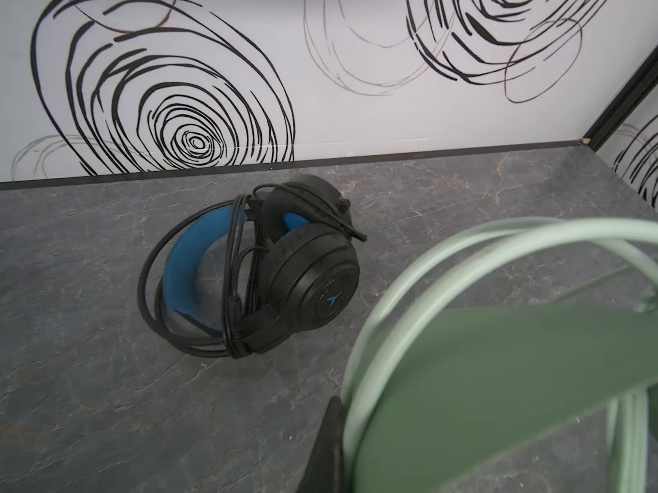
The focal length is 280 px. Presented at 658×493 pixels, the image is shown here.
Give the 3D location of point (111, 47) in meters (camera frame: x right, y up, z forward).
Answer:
(-0.254, 0.220, 0.351)

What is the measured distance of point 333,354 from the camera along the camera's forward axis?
0.937ft

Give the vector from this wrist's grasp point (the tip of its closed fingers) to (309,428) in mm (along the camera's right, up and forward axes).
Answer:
(-24, -102, 157)

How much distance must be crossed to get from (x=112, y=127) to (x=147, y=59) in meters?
0.112

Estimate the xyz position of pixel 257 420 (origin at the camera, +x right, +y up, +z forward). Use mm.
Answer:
(-63, -148, 254)

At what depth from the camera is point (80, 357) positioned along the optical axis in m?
0.285

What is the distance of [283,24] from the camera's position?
35.2 centimetres

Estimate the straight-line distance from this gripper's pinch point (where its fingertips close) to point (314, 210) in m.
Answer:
0.196

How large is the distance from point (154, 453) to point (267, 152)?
0.389m

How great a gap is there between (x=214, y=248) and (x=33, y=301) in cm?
18.1

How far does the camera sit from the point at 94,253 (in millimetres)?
353

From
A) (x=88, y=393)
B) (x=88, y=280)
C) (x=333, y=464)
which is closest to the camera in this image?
(x=333, y=464)

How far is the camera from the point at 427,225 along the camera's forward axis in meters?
0.385

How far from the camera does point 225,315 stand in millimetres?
241

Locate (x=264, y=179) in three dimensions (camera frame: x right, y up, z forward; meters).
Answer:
(-0.095, 0.094, 0.427)

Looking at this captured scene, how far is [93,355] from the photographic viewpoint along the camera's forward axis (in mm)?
286

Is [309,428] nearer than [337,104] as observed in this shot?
Yes

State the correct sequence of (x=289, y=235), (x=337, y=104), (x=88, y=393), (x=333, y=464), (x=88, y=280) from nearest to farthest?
(x=333, y=464)
(x=289, y=235)
(x=88, y=393)
(x=88, y=280)
(x=337, y=104)

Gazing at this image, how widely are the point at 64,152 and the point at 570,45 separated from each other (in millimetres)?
771

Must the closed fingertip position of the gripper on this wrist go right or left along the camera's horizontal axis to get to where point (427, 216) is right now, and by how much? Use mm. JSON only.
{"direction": "right", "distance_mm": 138}

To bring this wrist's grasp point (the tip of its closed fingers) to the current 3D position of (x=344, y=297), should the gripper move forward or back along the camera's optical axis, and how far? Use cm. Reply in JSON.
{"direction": "forward", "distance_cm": 18.3}

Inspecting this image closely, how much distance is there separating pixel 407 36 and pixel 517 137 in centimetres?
30.9

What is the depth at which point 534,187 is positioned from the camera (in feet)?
1.430

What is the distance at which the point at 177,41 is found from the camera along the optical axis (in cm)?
35.4

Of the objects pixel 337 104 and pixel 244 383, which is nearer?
pixel 244 383

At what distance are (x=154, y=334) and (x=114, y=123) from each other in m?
0.294
